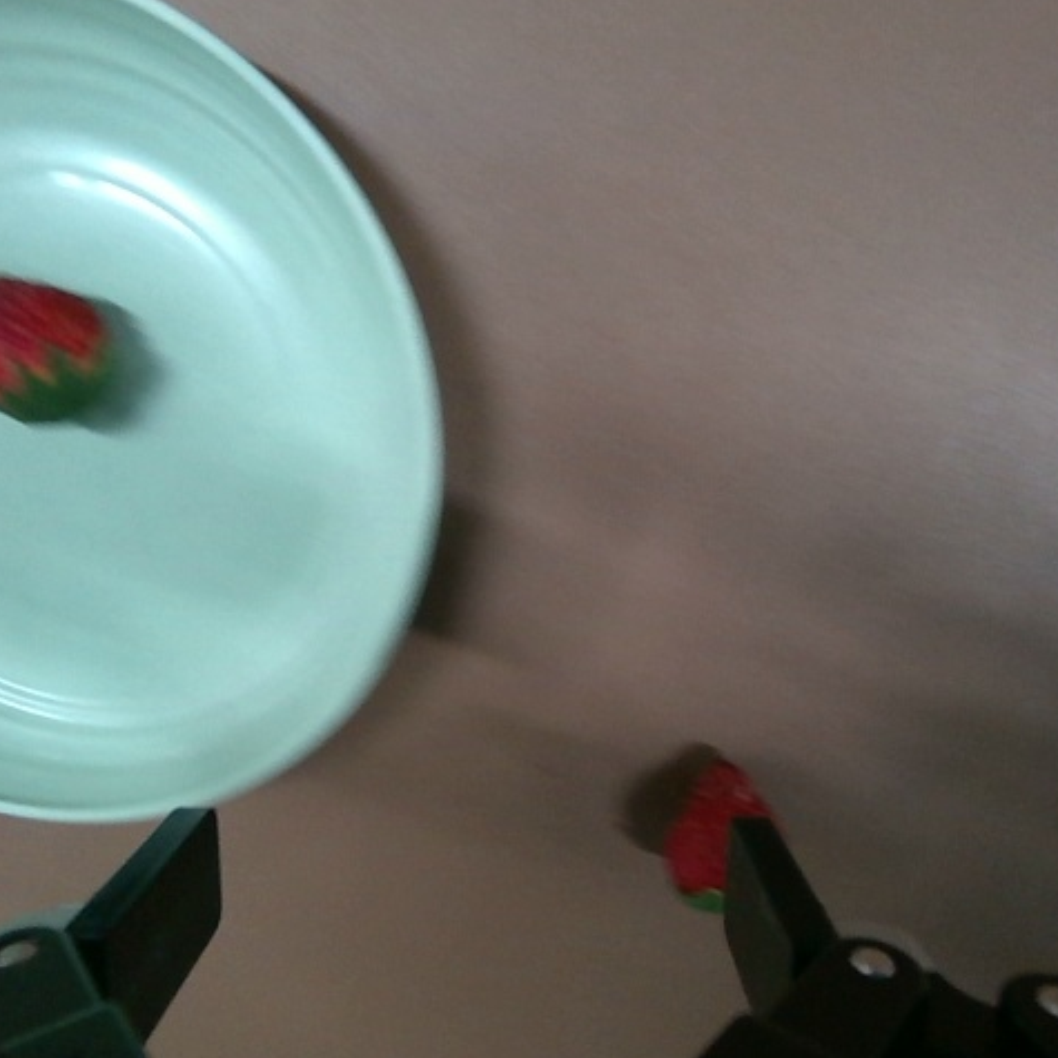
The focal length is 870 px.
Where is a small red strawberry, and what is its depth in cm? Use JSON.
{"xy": [722, 796], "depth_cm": 22.4}
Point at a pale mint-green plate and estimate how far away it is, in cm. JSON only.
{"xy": [112, 615], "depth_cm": 22.8}
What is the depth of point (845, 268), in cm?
19.8
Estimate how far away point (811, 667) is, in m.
0.226
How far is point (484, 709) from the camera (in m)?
0.235
